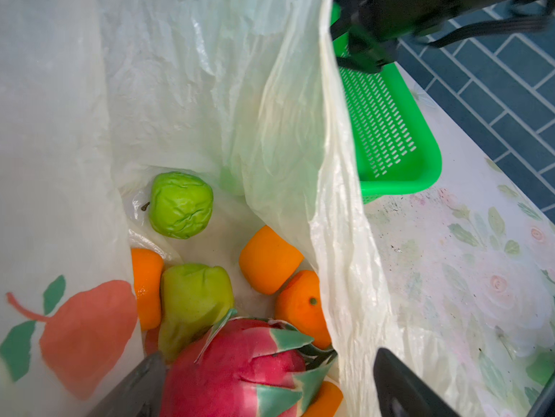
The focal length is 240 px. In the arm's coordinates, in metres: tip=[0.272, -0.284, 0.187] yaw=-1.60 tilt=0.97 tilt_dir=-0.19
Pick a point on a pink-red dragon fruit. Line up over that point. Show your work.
Pink-red dragon fruit: pixel (237, 367)
Where the gripper would land: (234, 360)
Error right in the image ≈ 0.002 m
Error up in the image ≈ -0.004 m
Image right, in the arm's axes = (cos(yaw), sin(yaw)) = (cos(-1.60), sin(-1.60)) = (-0.029, -1.000)
Image up, in the arm's axes = (-sin(yaw), cos(yaw)) = (1.000, -0.029)
Move = error right × image right + error up × image up = 0.002 × (-0.029, -1.000) + (-0.004) × (1.000, -0.029) = (-0.004, -0.002) m
New position = tip + move = (0.272, -0.284) + (-0.004, -0.002) = (0.268, -0.286) m
Length of the move = √((-0.004)² + (-0.002)²) = 0.004 m
Lined up to begin with (within 0.02 m)? 0.004 < 0.02, so yes
